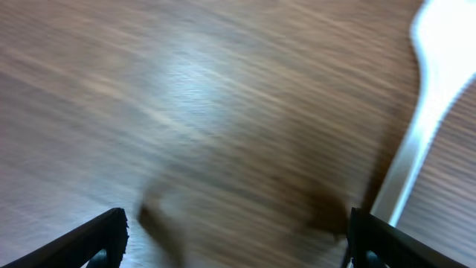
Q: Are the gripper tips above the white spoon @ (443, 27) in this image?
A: no
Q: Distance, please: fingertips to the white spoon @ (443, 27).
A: 0.111 m
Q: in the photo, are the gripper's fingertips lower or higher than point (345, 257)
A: higher
